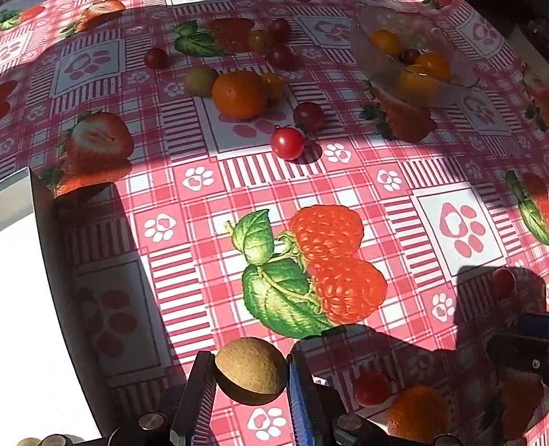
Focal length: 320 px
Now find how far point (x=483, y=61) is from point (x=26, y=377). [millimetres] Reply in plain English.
That's roughly 566 millimeters.
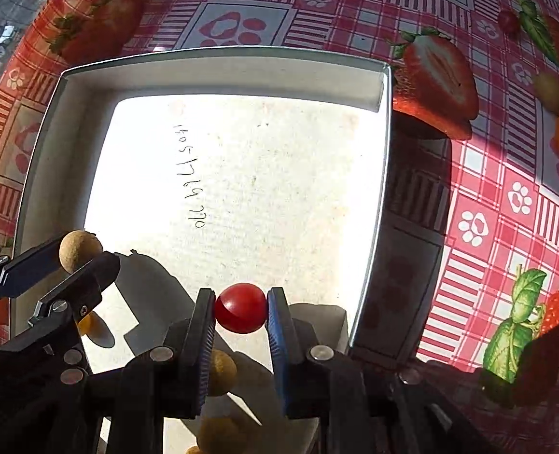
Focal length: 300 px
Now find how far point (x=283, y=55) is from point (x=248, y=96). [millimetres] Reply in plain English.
That's roughly 38 millimeters.
